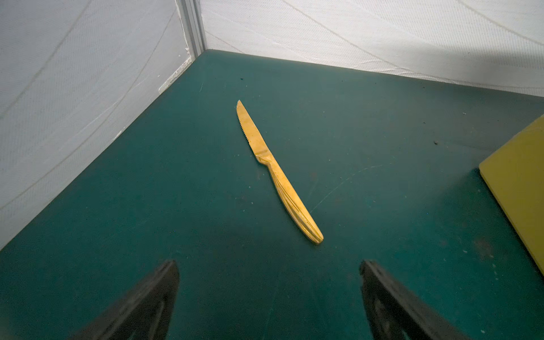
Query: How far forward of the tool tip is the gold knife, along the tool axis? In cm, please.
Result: 11.4
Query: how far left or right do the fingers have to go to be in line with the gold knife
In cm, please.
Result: right: 0.7
